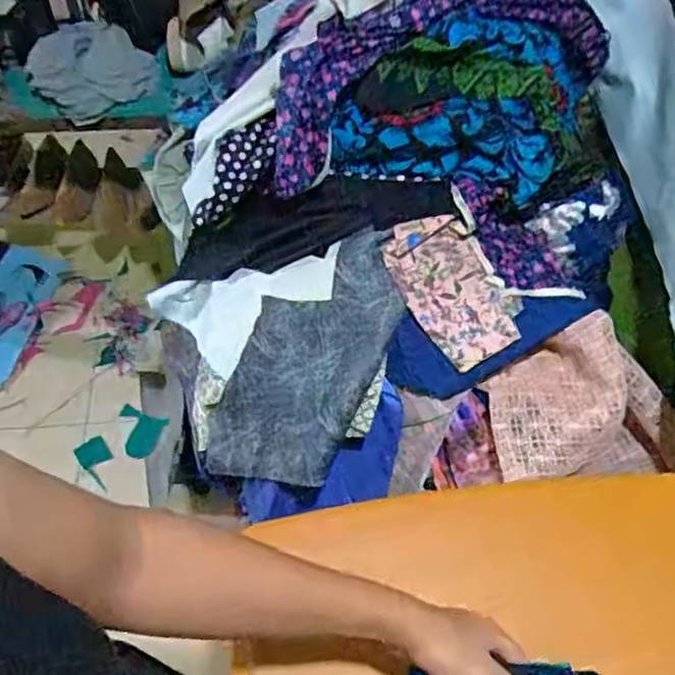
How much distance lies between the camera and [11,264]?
1774mm

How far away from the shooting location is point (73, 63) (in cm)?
113.3

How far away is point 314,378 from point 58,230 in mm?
1167

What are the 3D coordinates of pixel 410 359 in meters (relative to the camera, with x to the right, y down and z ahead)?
(0.093, 0.028, 0.850)

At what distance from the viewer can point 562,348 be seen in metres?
0.880

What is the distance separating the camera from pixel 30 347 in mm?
1620

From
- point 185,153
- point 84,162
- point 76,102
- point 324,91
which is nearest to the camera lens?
point 324,91

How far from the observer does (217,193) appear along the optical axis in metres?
0.871

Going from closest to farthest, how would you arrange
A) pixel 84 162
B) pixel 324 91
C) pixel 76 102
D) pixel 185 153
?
pixel 324 91 < pixel 185 153 < pixel 76 102 < pixel 84 162

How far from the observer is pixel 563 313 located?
0.869 m

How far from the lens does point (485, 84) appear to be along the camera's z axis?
0.913 meters

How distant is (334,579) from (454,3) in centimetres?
71.9

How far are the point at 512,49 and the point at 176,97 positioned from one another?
1.757 ft

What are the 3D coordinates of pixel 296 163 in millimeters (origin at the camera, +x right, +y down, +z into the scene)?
(-54, -226, 866)

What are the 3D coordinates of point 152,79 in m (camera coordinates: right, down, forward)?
(-0.313, -0.437, 1.126)

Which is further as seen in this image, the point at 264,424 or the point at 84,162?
the point at 84,162

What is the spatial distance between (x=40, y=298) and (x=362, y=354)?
1171 millimetres

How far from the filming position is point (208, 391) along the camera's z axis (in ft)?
2.897

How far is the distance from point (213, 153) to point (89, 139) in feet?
2.615

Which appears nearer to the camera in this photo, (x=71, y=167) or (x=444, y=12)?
(x=444, y=12)

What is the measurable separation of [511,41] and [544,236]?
0.858 feet

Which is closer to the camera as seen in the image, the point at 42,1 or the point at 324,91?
the point at 324,91

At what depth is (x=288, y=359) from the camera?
855 millimetres
